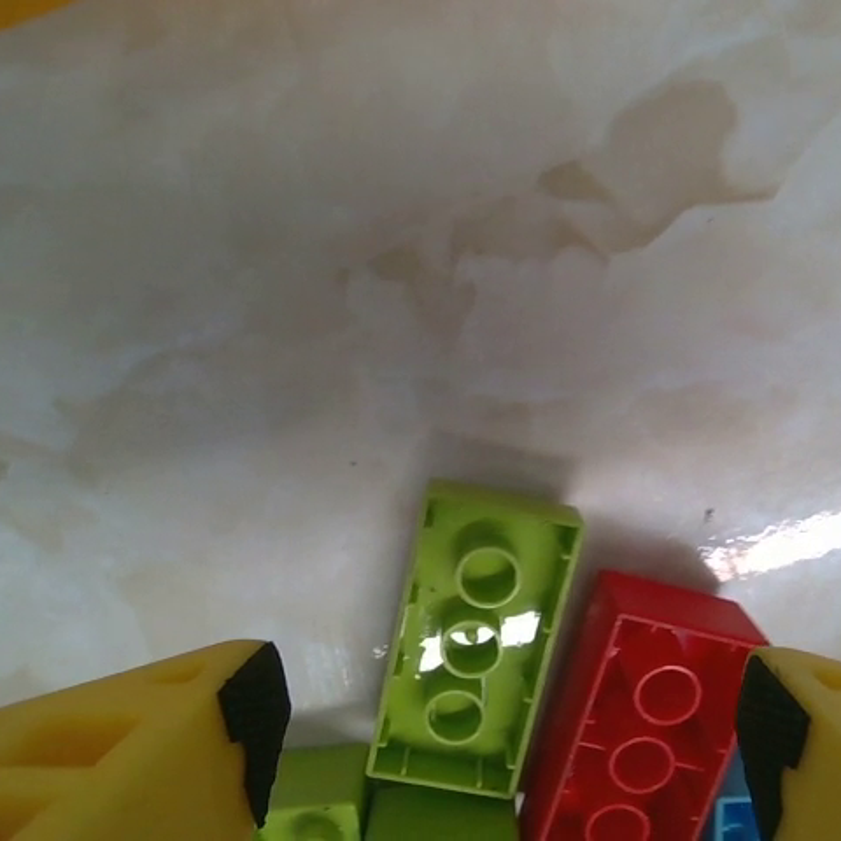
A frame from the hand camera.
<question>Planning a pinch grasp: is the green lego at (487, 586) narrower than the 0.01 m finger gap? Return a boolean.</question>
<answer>false</answer>
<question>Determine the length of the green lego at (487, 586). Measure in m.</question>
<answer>I'd guess 0.064 m.</answer>
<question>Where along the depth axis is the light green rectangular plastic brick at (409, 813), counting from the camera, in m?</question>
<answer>The light green rectangular plastic brick at (409, 813) sits about 0.144 m away.</answer>
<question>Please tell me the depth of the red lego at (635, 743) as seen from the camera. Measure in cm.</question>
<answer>Depth: 13.8 cm.</answer>
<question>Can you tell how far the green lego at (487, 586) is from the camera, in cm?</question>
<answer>Looks like 13.9 cm.</answer>
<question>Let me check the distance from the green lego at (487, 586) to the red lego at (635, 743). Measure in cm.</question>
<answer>Roughly 4.3 cm in a straight line.</answer>
